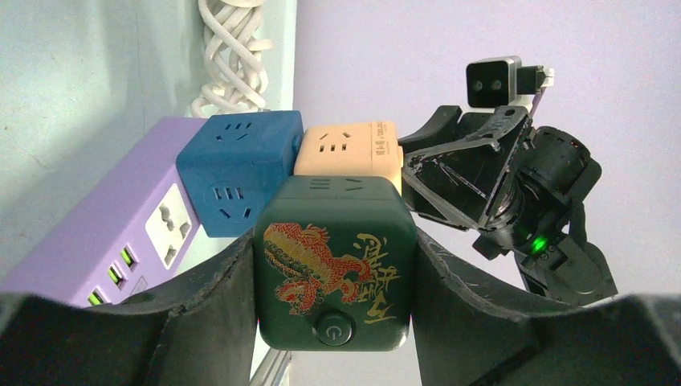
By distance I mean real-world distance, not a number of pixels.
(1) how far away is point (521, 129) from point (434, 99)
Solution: Estimated: 46.0cm.
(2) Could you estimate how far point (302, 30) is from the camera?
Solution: Roughly 69.5cm.
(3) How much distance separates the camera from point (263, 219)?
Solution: Point (263, 219) sits about 11.8cm away.
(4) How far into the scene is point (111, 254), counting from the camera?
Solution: I'd say 13.7cm.
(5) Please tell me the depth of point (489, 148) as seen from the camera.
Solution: It's about 24.4cm away.
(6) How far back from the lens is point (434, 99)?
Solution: 68.6cm from the camera.
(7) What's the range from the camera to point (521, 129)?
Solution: Maybe 25.2cm.
